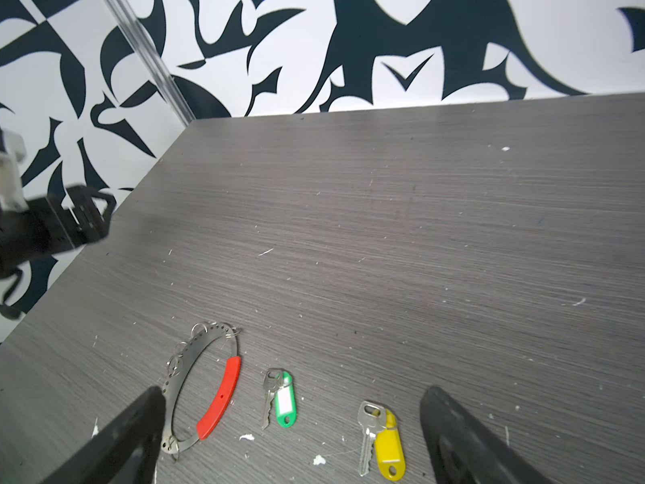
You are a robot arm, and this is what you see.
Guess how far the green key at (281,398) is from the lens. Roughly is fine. Maybe 11 in.
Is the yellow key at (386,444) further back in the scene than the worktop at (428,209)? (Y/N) N
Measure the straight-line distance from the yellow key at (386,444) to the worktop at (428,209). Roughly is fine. 10 in or so.
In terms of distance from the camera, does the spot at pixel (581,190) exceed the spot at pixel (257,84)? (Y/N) N
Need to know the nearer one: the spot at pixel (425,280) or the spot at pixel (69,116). Looks like the spot at pixel (425,280).
